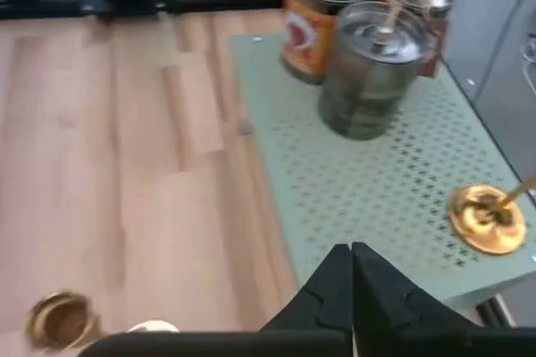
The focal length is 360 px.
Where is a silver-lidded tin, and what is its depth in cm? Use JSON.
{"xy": [376, 59], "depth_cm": 26.2}
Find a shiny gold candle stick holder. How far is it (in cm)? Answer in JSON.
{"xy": [487, 218], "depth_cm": 29.6}
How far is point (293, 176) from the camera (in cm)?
30.8
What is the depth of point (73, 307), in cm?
20.2
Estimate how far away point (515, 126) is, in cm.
175.9
